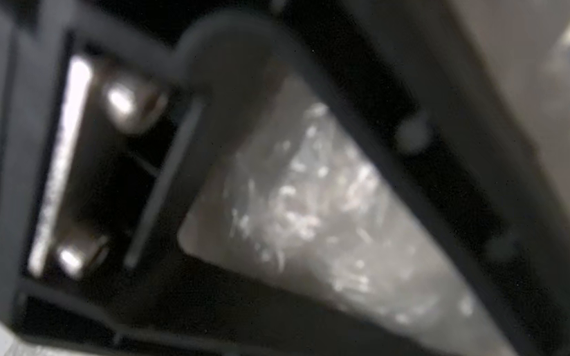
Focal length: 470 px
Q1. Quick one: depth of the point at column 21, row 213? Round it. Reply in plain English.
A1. The depth of the point at column 21, row 213 is 0.05 meters.

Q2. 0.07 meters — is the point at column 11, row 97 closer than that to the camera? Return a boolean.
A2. True

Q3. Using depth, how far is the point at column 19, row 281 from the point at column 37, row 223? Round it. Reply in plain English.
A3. Taking depth into account, the point at column 19, row 281 and the point at column 37, row 223 are 0.01 meters apart.

